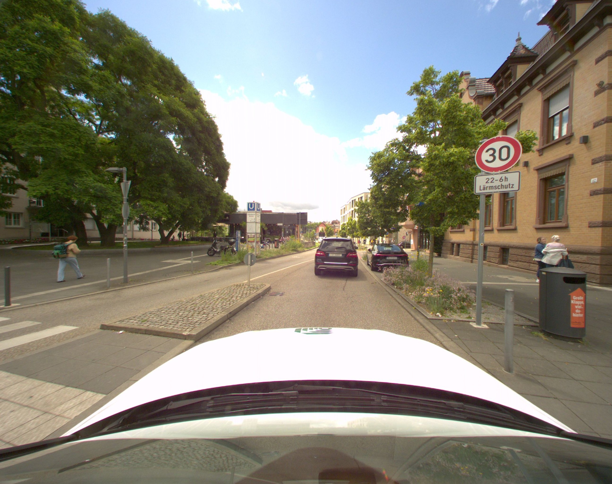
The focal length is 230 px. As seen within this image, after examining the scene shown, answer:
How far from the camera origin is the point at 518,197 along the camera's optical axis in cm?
1145

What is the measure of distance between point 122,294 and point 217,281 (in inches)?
107

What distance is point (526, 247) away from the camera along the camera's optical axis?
426 inches

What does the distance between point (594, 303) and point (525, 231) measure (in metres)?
7.02

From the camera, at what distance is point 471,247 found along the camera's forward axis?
15.6 meters

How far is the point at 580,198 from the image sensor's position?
8317 millimetres

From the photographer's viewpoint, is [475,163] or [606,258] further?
[606,258]

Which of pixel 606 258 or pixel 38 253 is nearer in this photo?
pixel 606 258

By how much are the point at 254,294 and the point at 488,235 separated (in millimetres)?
14826

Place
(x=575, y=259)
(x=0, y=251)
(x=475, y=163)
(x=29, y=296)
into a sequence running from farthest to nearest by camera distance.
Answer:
1. (x=0, y=251)
2. (x=575, y=259)
3. (x=29, y=296)
4. (x=475, y=163)

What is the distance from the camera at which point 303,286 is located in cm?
774

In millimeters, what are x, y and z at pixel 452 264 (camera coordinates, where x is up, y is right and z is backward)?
(-1483, 8968, -14387)

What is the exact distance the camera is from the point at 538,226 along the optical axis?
10094mm

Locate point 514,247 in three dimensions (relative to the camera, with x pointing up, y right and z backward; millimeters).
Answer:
(-350, 10379, -11646)

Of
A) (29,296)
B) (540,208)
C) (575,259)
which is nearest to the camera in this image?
(29,296)

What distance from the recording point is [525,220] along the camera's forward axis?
11.0 meters

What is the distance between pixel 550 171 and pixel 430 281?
356 inches

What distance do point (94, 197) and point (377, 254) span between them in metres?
15.4

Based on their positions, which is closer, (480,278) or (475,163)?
(475,163)

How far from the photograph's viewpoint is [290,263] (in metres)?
15.0

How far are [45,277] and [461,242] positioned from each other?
74.4 ft

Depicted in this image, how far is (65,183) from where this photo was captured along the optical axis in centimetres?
1164

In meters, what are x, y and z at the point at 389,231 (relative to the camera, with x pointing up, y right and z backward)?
(0.75, 6.64, -19.11)
